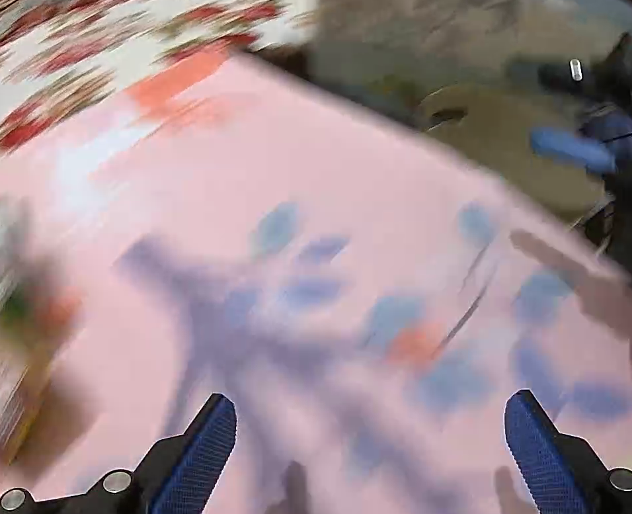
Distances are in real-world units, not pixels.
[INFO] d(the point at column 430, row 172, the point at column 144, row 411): 24.6 centimeters
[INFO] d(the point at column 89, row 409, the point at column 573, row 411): 25.1 centimeters
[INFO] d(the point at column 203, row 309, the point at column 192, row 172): 12.5 centimeters
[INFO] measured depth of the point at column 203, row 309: 20.8 centimeters
